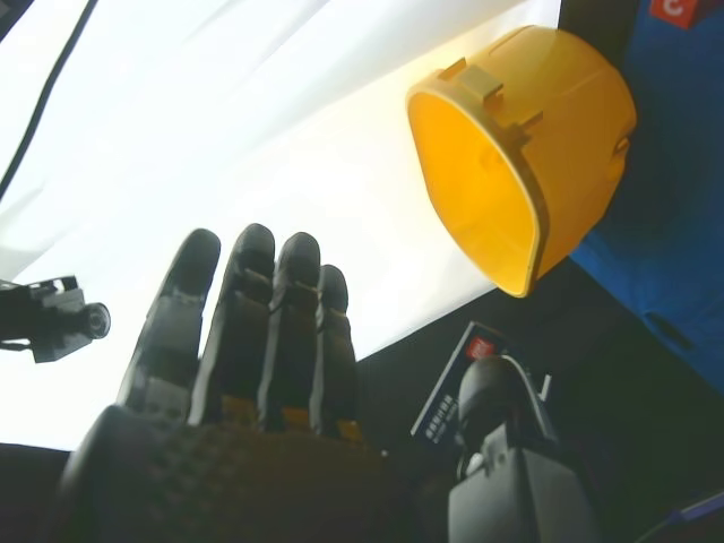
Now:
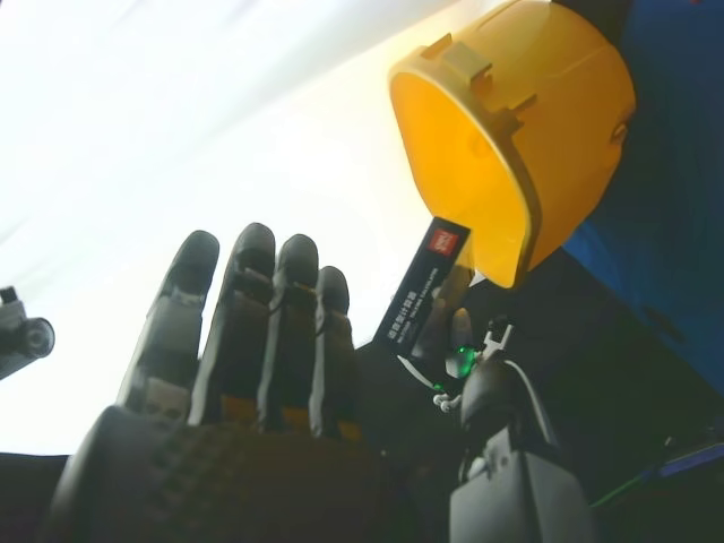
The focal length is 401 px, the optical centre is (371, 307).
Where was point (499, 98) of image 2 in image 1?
[509, 115]
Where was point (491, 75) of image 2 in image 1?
[502, 94]
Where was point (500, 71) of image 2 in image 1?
[510, 91]
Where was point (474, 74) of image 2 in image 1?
[487, 93]
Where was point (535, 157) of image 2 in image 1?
[543, 168]
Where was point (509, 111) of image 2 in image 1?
[519, 126]
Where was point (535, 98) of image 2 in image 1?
[543, 115]
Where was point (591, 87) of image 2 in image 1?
[594, 105]
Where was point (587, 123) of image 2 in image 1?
[591, 138]
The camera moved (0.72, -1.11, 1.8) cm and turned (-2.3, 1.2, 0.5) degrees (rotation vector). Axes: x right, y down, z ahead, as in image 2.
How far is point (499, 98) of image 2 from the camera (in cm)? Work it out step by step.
In image 1: (509, 115)
Lens distortion: too large to triangulate
Estimated depth ≈ 21.1 cm
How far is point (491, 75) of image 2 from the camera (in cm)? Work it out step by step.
In image 1: (502, 94)
Lens distortion: too large to triangulate
Estimated depth ≈ 21.2 cm
